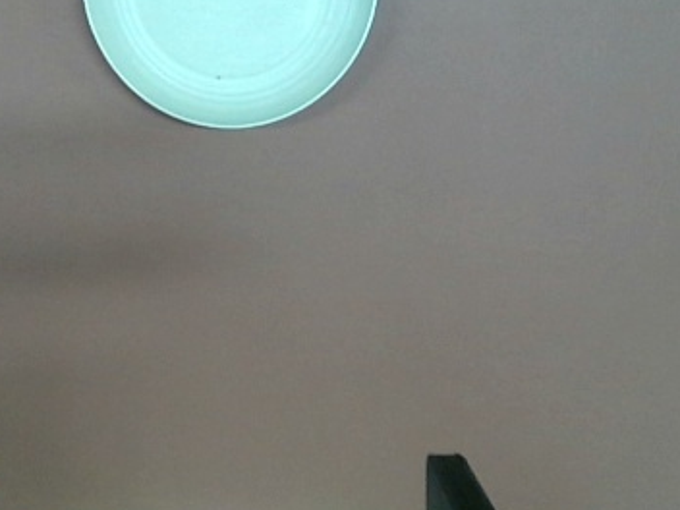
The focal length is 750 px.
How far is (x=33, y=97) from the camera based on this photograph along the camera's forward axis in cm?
57.5

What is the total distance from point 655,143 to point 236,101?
35.4 centimetres

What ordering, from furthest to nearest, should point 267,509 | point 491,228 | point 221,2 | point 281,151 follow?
point 267,509, point 491,228, point 281,151, point 221,2

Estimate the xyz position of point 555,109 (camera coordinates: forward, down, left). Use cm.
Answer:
(63.3, -12.2, -17.6)

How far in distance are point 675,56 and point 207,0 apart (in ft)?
1.259

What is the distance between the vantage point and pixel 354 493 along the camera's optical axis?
721mm

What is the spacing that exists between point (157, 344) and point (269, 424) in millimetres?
126

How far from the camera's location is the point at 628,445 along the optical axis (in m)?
0.742

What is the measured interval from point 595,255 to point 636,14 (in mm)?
205

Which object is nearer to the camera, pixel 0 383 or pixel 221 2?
pixel 221 2

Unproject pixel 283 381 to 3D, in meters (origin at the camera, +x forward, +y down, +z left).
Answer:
(0.678, 0.112, 0.053)

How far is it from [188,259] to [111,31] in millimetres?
199

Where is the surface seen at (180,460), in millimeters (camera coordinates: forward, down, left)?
(689, 188, 148)

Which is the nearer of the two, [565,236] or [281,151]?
[281,151]

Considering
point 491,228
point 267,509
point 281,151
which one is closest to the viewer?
point 281,151

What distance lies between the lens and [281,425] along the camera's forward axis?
69.1 cm

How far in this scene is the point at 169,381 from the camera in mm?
664

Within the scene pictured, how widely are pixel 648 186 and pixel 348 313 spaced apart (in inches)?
10.91

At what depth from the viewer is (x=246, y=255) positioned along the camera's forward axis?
639 mm

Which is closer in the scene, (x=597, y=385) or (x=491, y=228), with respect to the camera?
(x=491, y=228)

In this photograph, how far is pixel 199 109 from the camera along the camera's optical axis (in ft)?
1.919

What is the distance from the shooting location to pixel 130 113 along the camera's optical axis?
0.589 meters

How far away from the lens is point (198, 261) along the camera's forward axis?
0.635 meters
